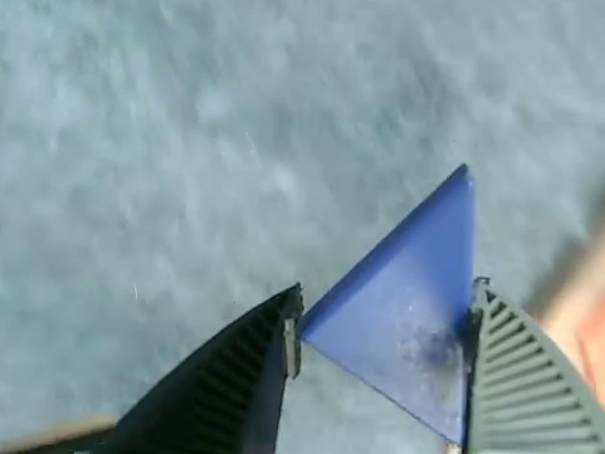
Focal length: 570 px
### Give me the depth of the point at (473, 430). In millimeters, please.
83 mm

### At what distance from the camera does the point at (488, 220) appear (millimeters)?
143 mm

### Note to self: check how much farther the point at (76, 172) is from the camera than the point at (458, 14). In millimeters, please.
29 mm

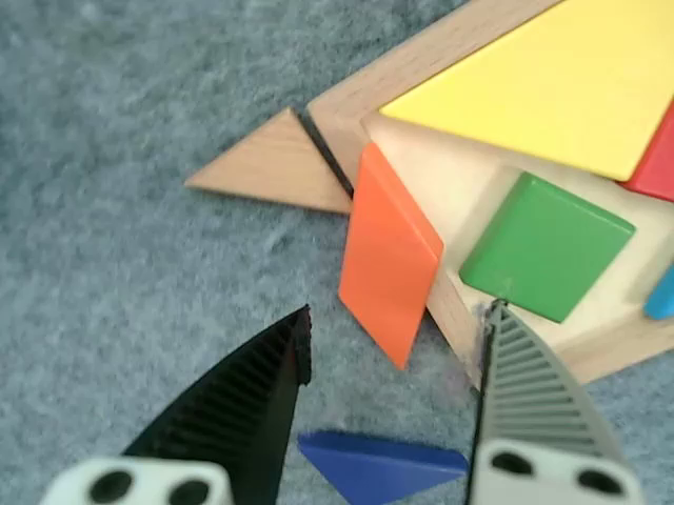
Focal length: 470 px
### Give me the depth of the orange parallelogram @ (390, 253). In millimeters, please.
128 mm

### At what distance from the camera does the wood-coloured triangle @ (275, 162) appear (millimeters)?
125 mm

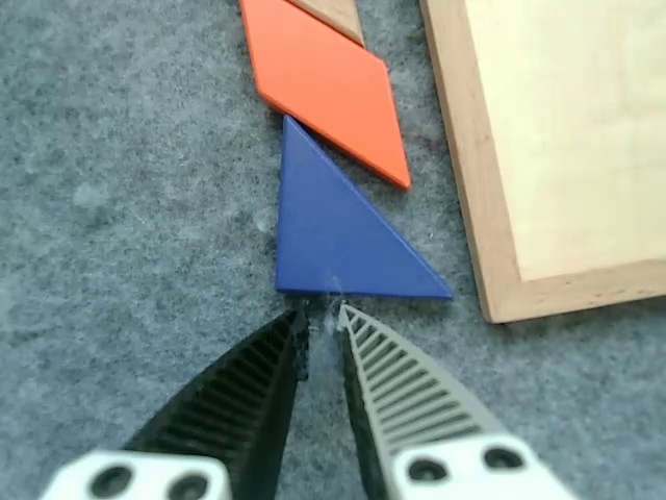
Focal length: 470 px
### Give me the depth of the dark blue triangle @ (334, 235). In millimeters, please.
123 mm

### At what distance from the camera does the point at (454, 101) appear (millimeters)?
124 mm

